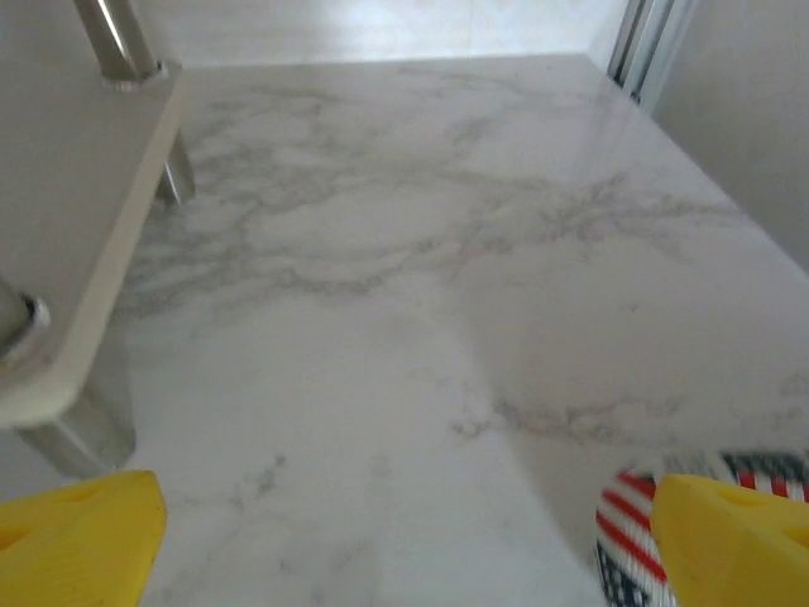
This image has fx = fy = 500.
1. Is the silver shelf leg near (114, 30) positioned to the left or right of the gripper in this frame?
Left
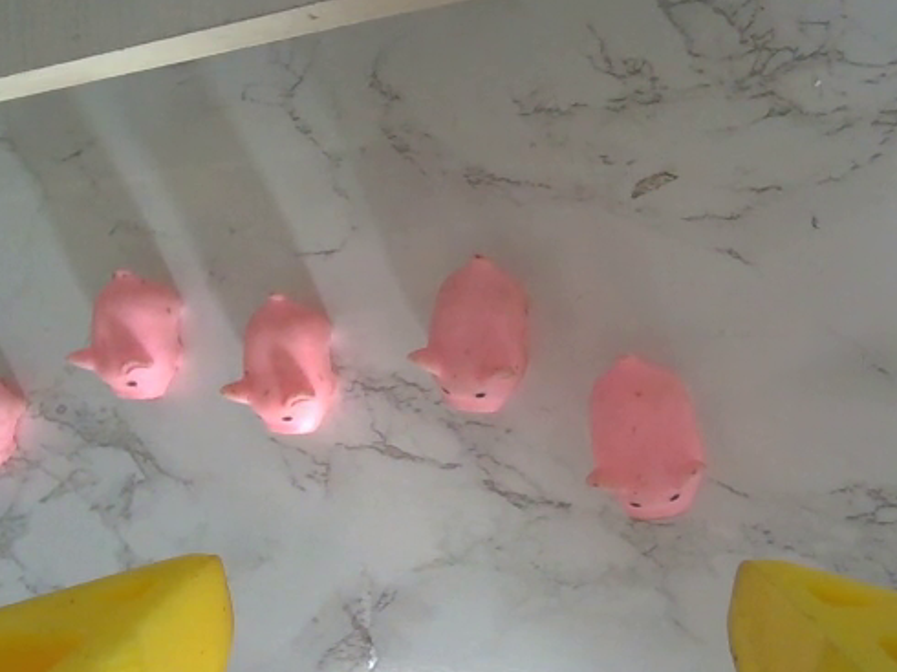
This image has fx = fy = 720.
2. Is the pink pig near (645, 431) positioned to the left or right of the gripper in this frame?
Right
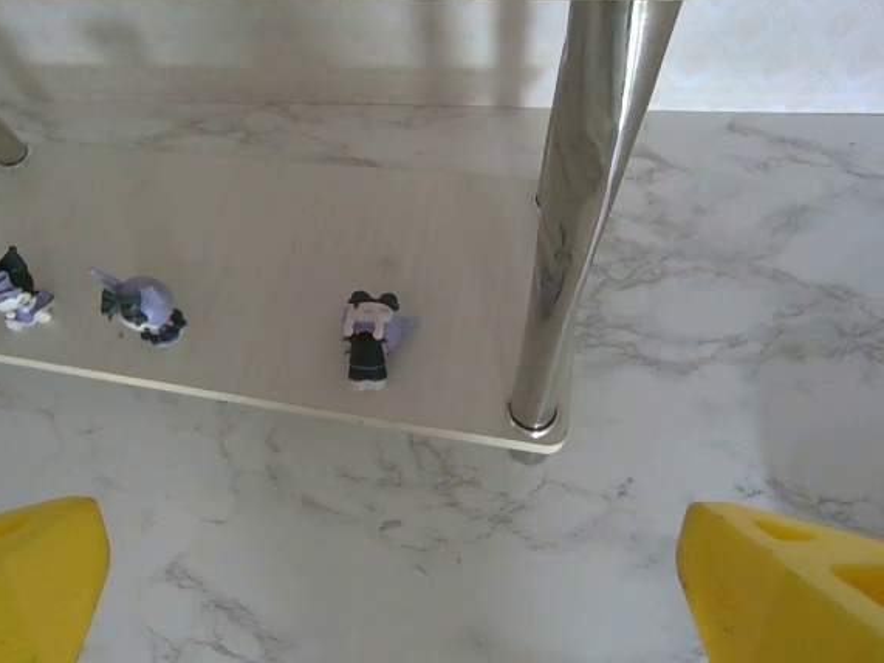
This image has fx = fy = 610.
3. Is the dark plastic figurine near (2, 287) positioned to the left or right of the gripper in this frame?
Left
